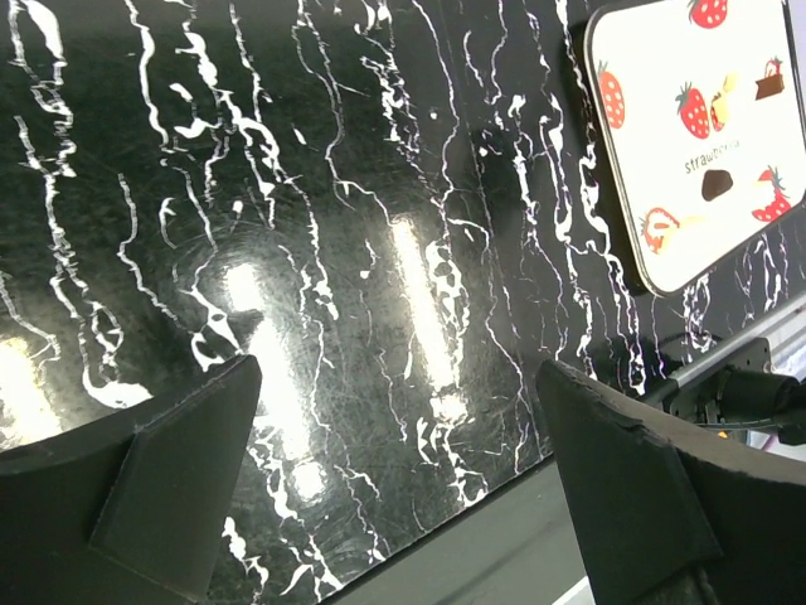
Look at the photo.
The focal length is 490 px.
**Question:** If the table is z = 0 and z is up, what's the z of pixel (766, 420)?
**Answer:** It's 2.5 in up.

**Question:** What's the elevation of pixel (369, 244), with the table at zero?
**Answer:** It's 0.0 in up.

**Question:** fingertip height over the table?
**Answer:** The drop is 6.7 in.

